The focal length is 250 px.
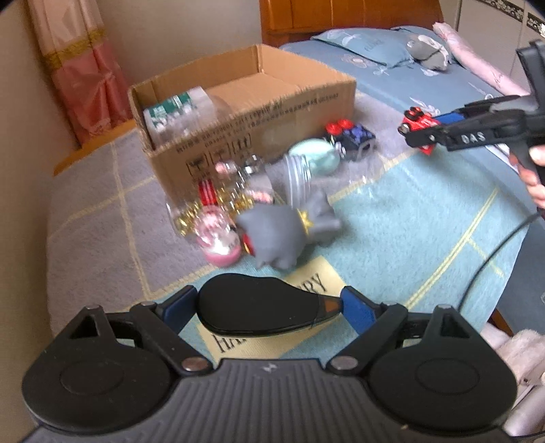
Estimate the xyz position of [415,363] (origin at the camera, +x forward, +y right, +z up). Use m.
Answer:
(0.055, 0.041, -0.037)

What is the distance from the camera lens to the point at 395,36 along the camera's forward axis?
0.89 m

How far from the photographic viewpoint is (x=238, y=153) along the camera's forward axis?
24.7 centimetres

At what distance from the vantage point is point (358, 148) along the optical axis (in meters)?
0.27

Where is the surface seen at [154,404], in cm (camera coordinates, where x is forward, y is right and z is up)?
(4.3, -2.6, -3.9)

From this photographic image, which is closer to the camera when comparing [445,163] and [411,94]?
[445,163]

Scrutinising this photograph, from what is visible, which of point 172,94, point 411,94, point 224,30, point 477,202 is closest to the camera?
point 477,202

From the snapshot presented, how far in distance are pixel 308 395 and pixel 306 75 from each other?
1.278 feet

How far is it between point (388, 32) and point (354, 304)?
1459 millimetres

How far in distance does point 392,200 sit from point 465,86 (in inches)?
42.38

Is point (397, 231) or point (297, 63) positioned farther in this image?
point (297, 63)

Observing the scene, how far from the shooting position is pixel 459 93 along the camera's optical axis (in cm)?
68.0

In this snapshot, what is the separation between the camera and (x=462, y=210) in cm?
23.6

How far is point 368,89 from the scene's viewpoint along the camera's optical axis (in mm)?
669

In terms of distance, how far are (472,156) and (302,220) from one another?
1.091ft

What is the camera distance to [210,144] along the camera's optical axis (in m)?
0.22

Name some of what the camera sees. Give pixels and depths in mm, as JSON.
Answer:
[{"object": "open cardboard box", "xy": [259, 112], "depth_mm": 223}, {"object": "bed", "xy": [392, 218], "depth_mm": 234}]

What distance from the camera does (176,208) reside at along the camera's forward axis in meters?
0.23
